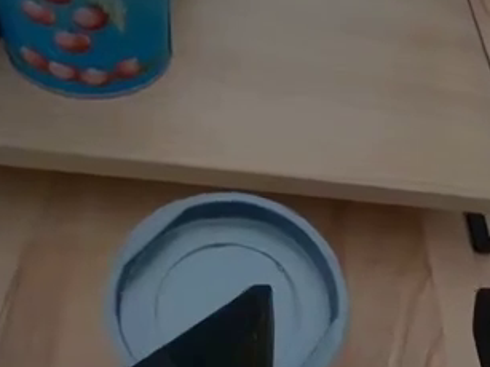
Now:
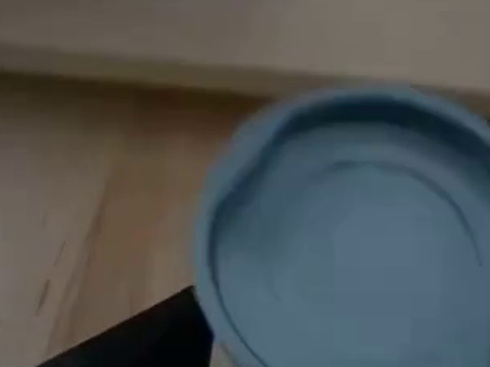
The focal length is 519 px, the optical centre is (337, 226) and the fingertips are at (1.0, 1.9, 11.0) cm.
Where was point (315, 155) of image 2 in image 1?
[193, 240]
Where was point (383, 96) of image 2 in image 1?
[241, 202]
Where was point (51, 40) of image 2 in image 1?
out of view
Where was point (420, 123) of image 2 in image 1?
[265, 219]
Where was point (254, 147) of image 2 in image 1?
[151, 236]
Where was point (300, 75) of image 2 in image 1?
[190, 167]
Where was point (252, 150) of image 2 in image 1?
[149, 238]
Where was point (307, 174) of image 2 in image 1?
[187, 252]
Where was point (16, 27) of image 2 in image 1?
out of view
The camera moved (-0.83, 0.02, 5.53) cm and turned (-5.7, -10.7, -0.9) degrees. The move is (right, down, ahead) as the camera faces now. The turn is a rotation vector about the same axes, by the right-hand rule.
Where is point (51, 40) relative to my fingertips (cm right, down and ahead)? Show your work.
In image 1: out of view, so can't triangulate
Estimated depth ≈ 14.9 cm
Right of the camera = (x − centre x) × depth ÷ focal length = (51 − 337) × 14.9 ÷ 519 = -8.2 cm
Down from the camera = (y − centre y) × depth ÷ focal length = (40 − 226) × 14.9 ÷ 519 = -5.3 cm
Offset = (right, down, depth) − fingertips = (-8.2, -5.3, 14.9) − (1.0, 1.9, 11.0) = (-9.2, -7.2, 3.9) cm
If I closed now, would that point be between the fingertips? no
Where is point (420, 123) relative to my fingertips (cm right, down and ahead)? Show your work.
In image 1: (265, 219)
Lens distortion: small
Corrected for the turn = (265, 219) rotated by (5.7, 10.7, 0.9) degrees = (363, 167)
Parallax in x = 363 − 420 = -57 px
Pixels from centre = 363 − 337 = 26 px
Depth = (focal length × move right − pixels from centre × move ahead) ÷ parallax = (519 × (-0.83) − 26 × 5.53) ÷ (-57) = (-430.77 − 143.78) ÷ (-57) = -574.55 ÷ (-57) = 10.1 cm
Right of the camera = (x − centre x) × depth ÷ focal length = (420 − 337) × 10.1 ÷ 519 = 1.6 cm
Down from the camera = (y − centre y) × depth ÷ focal length = (123 − 226) × 10.1 ÷ 519 = -2.0 cm
Offset = (right, down, depth) − fingertips = (1.6, -2.0, 10.1) − (1.0, 1.9, 11.0) = (0.6, -3.9, -0.9) cm
If I closed now, would that point be between the fingertips? no
